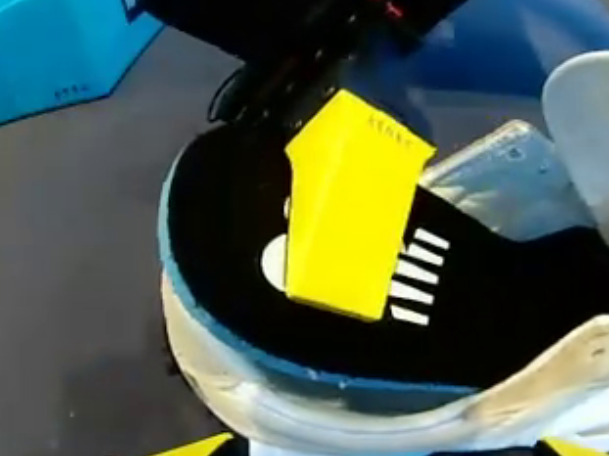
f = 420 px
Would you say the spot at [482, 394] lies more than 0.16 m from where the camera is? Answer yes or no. no
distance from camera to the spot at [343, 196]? 7.8 cm
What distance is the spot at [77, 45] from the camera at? 33.0 cm
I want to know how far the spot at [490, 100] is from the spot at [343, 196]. 29.8 cm
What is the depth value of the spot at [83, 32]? 32.1 cm
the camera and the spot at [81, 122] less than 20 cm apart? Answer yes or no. no
